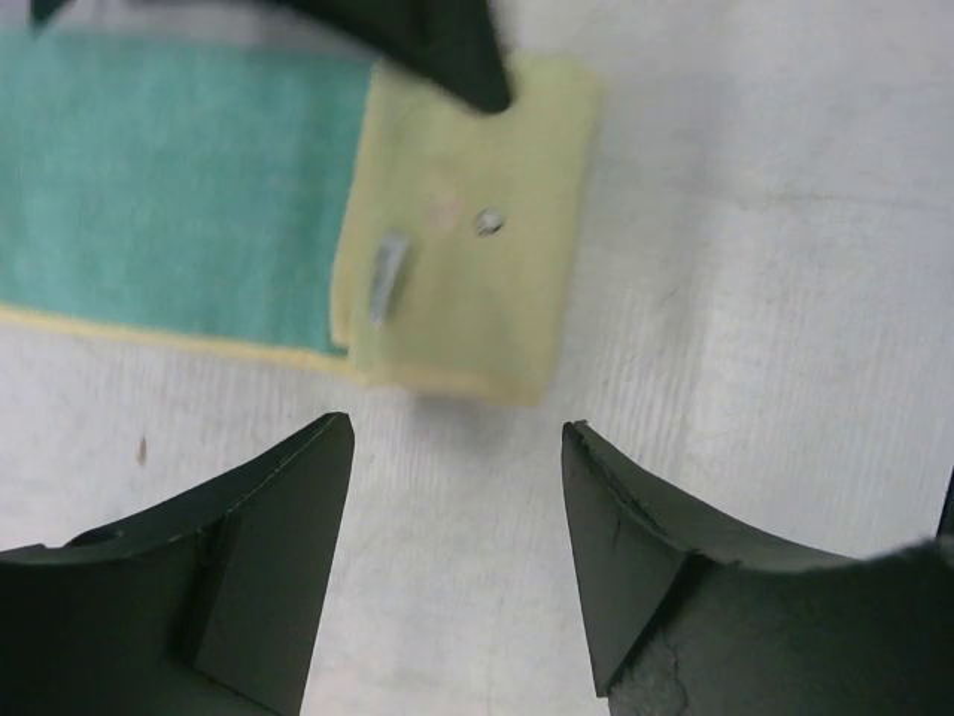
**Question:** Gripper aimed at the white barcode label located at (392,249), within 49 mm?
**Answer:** yep

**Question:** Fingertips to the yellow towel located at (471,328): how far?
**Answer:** 77 mm

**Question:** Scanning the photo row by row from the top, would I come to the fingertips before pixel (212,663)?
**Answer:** yep

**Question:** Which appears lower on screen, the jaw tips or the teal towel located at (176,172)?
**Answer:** the jaw tips

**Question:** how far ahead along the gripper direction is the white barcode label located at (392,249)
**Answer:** 92 mm

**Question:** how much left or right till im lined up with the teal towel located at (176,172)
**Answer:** 120 mm left

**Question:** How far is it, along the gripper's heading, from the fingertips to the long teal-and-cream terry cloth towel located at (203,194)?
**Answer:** 123 mm

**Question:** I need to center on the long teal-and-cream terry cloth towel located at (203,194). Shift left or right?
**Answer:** left

